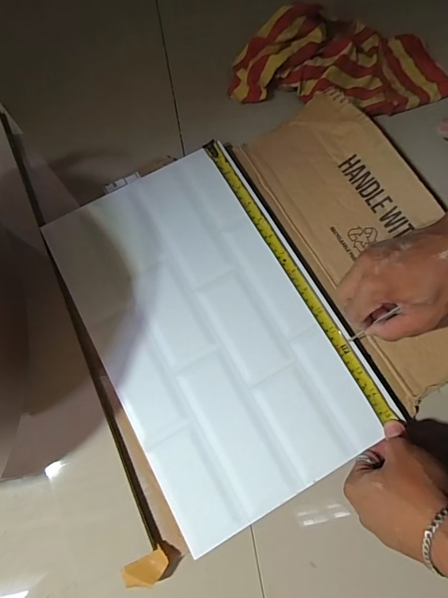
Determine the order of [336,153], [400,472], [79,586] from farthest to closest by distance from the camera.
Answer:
[336,153] → [79,586] → [400,472]

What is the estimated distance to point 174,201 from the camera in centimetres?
45.0

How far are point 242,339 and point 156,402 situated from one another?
11.3 cm

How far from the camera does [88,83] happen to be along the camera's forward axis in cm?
108.3

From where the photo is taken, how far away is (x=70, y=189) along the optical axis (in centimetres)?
47.8

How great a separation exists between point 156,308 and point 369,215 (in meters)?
0.282

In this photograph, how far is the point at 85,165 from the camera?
0.486 meters

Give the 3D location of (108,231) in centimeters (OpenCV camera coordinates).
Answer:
(-13.9, -8.1, 44.0)

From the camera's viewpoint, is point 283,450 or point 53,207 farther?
point 53,207

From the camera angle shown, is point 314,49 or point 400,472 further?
point 314,49

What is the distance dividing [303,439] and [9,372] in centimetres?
32.7

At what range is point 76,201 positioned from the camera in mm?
473

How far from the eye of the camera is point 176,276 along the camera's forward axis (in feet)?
1.399

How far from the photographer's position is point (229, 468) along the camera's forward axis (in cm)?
36.7

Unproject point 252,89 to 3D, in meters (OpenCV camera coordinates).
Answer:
(0.039, -0.284, 0.496)

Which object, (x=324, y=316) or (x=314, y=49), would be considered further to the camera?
(x=314, y=49)

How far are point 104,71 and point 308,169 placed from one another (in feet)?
3.209

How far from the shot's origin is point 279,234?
1.439 feet

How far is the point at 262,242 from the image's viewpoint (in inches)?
16.96

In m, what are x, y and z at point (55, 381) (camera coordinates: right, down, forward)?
(-0.195, 0.095, 0.422)

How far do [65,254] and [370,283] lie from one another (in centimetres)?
33.5

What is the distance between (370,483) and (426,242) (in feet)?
0.684

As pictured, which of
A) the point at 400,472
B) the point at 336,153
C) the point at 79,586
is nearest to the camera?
the point at 400,472
